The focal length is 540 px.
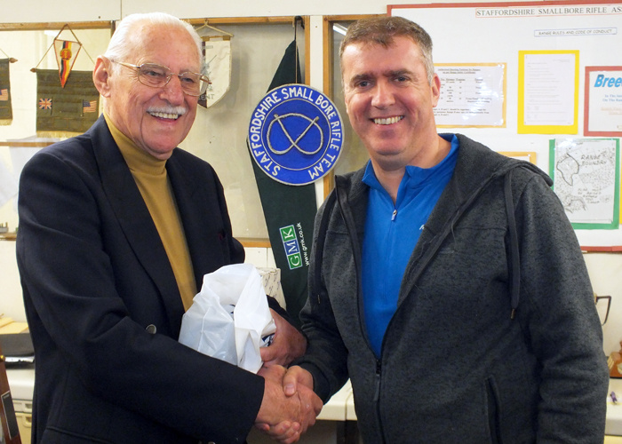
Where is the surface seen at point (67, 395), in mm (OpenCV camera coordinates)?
(-491, 351, 1091)

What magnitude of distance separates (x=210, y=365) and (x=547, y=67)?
1892 mm

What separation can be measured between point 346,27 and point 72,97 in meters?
1.33

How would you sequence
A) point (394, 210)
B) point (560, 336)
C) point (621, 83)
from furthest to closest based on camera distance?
point (621, 83), point (394, 210), point (560, 336)

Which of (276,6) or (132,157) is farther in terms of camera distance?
(276,6)

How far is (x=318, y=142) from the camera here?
2.38 m

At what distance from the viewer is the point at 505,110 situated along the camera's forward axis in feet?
7.51

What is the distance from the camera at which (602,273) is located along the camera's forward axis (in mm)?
2293

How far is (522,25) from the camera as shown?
2.25 m

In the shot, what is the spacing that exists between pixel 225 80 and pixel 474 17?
3.64ft

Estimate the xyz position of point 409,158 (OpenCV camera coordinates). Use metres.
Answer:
(0.23, -0.15, 1.24)

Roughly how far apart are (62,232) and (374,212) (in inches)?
27.1

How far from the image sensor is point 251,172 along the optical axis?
258 cm

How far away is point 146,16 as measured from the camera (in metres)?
1.23

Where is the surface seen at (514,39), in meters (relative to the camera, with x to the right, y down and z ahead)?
(0.85, -0.76, 2.26)

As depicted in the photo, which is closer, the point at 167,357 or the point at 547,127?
the point at 167,357

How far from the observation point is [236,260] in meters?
1.57

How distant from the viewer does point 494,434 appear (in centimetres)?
109

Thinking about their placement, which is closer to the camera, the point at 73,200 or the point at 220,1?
the point at 73,200

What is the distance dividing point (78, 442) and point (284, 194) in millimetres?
1533

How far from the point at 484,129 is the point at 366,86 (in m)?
1.22

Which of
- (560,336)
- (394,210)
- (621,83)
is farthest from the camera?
(621,83)

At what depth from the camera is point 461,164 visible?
117 cm
